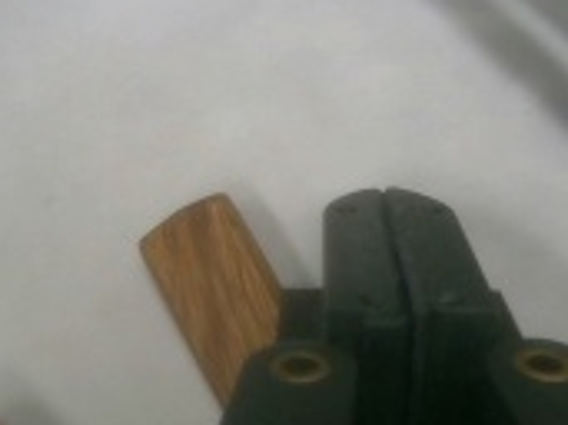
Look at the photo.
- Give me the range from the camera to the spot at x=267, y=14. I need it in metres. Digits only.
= 0.130
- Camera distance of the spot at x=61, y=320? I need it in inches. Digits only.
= 4.7
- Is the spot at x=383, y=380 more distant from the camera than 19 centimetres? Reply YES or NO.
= NO.
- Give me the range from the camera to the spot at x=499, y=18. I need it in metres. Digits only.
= 0.122
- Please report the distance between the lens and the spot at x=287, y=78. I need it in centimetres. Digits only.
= 12.6
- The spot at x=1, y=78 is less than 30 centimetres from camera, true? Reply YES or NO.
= YES.
